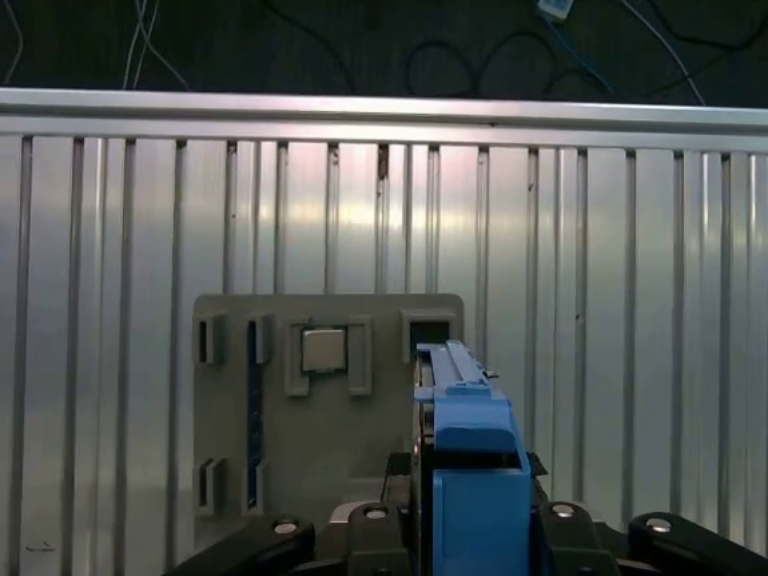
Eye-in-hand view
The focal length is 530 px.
Prompt: Please check if the small silver chip near (323, 348)'s width goes beyond 1.6 cm. Reply YES or NO.
Response: YES

Prompt: Would you say the blue bracket near (472, 473) or the small silver chip near (323, 348) is farther from the camera?
Response: The small silver chip

